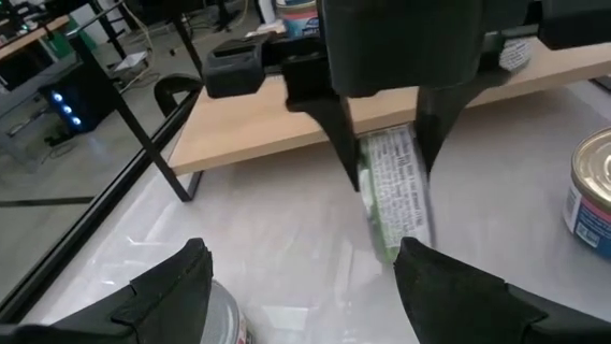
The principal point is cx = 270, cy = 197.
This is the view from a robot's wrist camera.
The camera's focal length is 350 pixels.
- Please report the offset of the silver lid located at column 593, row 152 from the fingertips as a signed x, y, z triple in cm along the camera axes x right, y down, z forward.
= 17.4, -4.5, 8.7
